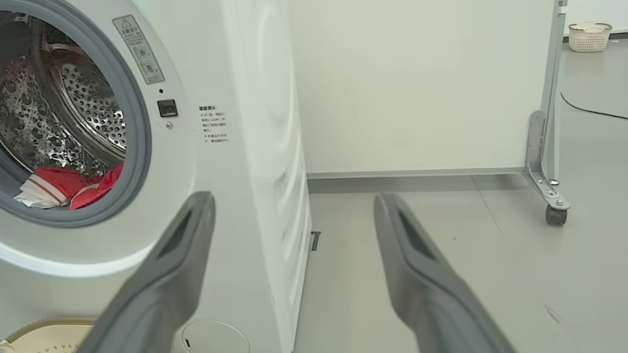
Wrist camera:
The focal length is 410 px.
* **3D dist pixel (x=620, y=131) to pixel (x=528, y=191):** 61 centimetres
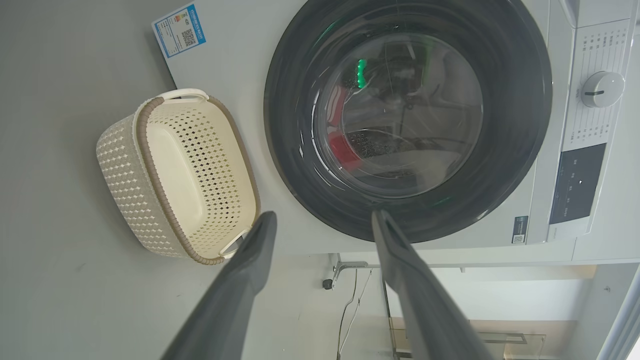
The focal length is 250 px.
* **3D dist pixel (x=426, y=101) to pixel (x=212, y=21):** 44 centimetres
